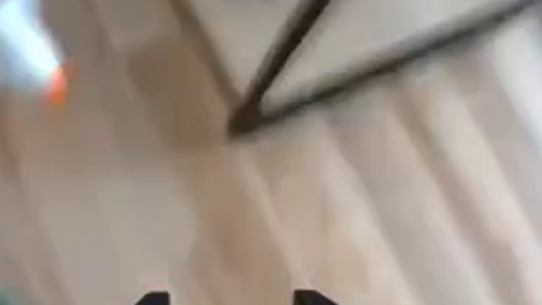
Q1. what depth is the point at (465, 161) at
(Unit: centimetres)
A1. 37.5 cm

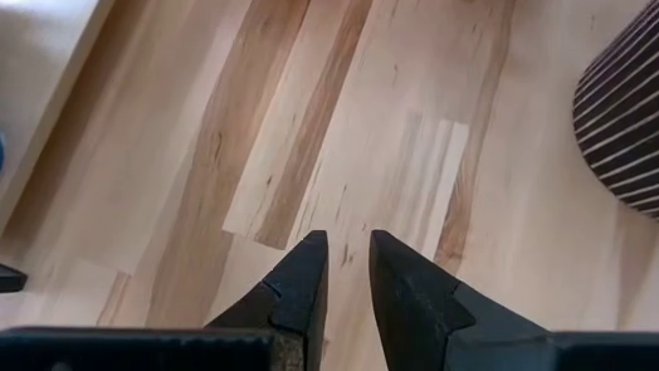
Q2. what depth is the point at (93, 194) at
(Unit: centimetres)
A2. 27.5 cm

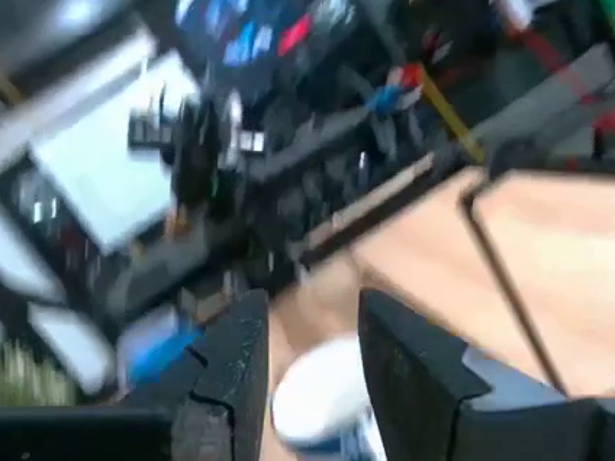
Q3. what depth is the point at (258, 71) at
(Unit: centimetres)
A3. 125.2 cm

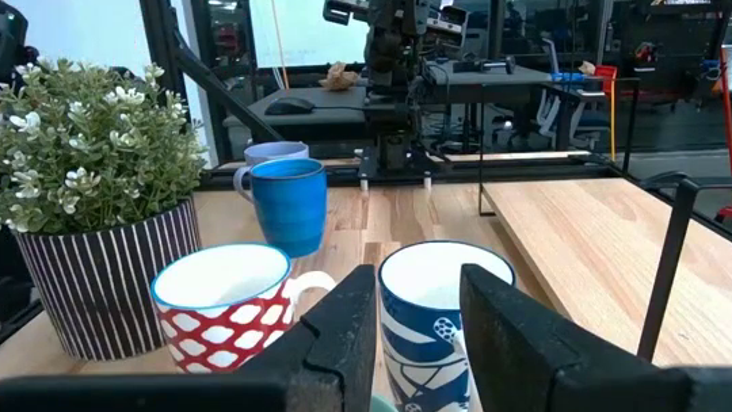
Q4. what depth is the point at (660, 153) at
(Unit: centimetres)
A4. 342.0 cm

